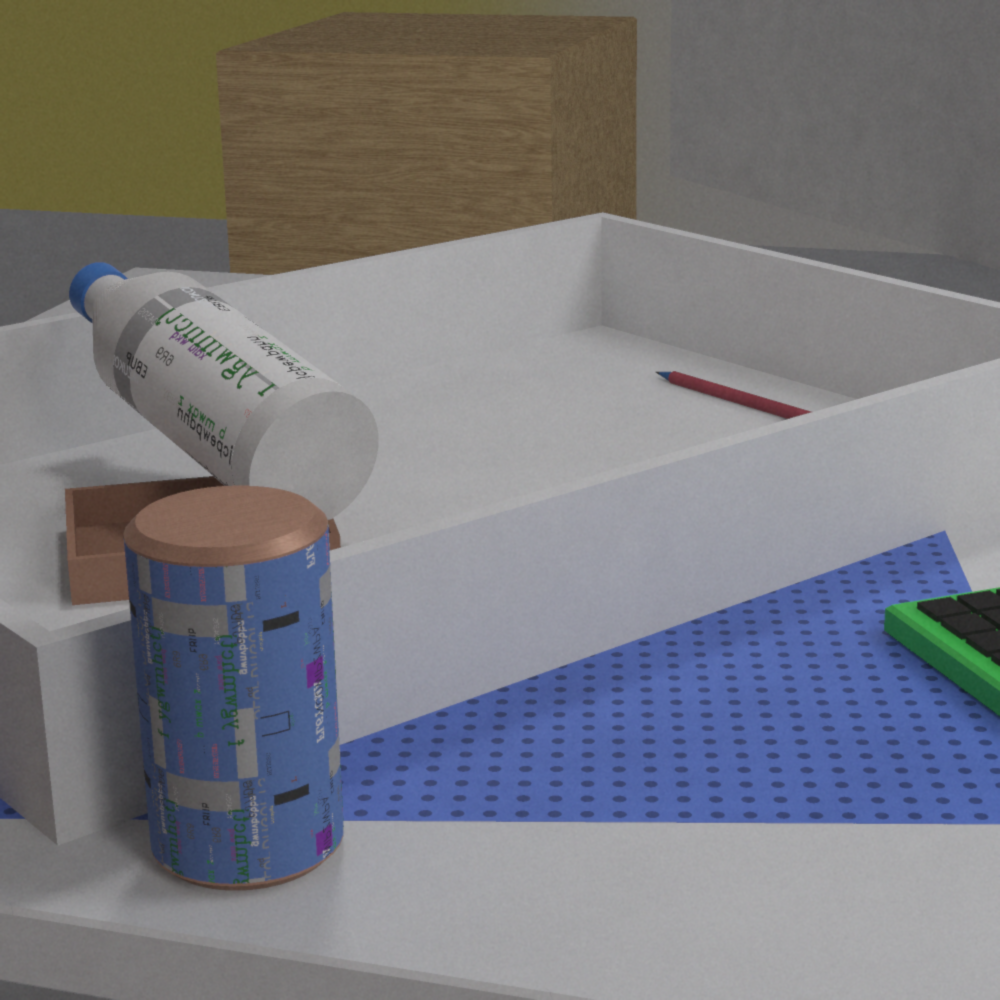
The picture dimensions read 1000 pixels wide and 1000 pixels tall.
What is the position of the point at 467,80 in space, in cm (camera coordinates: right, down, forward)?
(-4.6, -59.9, 291.5)

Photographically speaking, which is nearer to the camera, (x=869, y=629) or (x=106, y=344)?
(x=869, y=629)

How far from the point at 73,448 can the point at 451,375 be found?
9.48 inches

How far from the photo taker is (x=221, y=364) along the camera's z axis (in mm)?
930

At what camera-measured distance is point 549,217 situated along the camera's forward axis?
294.6cm

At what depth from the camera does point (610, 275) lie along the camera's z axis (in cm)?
132.1

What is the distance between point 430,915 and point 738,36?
5426 mm

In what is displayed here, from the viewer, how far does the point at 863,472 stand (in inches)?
36.63

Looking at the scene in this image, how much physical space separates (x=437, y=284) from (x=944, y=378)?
0.386 metres

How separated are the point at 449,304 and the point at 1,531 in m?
0.362

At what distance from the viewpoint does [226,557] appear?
0.635 m

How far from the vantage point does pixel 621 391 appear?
1197mm

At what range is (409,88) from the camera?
115.95 inches

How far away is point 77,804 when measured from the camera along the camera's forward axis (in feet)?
2.328

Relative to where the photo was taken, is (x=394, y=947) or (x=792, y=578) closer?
(x=394, y=947)

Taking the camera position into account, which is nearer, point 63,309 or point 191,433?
point 191,433

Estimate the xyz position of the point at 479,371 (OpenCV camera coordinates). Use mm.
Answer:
(-12, -78, 1243)
